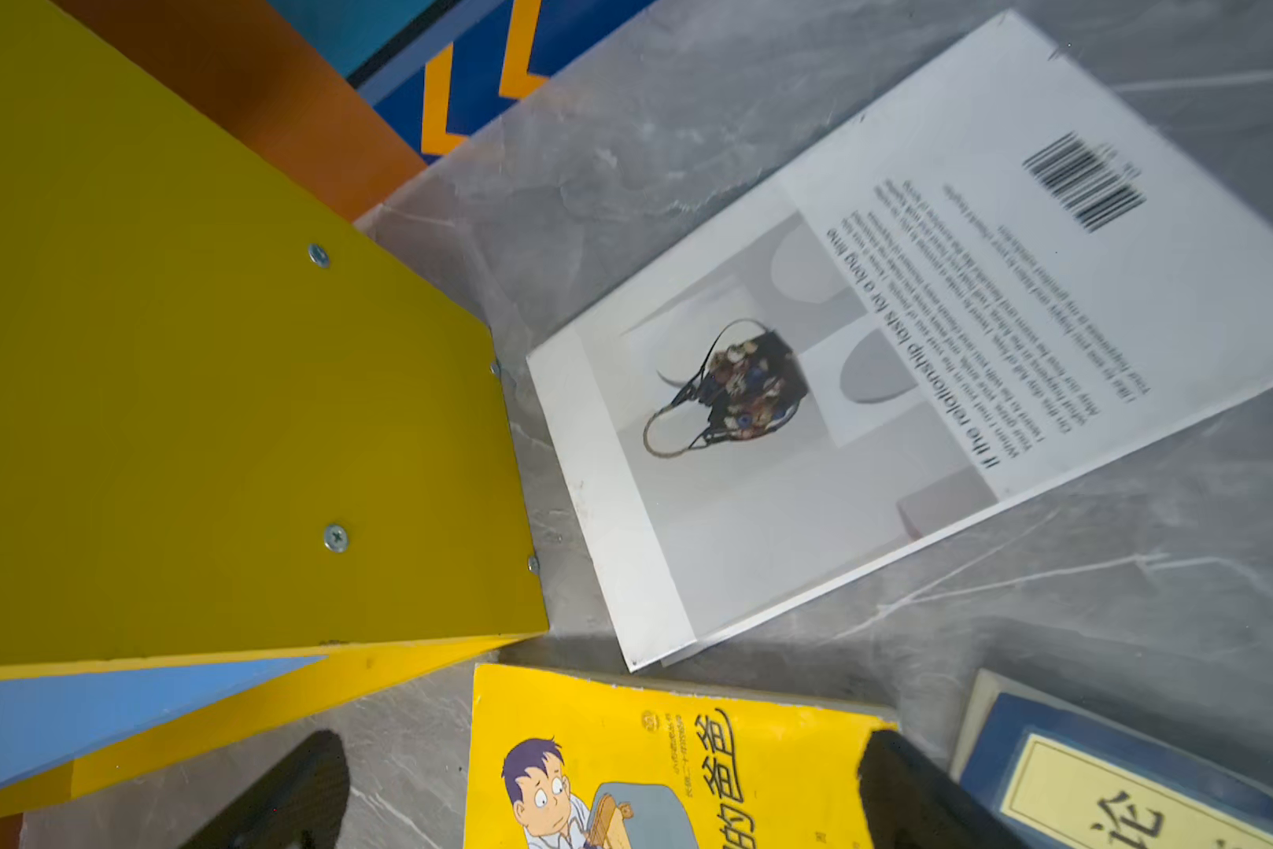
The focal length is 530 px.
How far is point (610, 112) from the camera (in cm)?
37.1
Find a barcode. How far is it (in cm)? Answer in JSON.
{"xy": [1098, 196], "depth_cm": 19.3}
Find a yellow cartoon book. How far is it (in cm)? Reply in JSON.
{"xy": [668, 818], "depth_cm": 23.6}
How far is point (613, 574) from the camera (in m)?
0.25
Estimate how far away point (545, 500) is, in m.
0.32
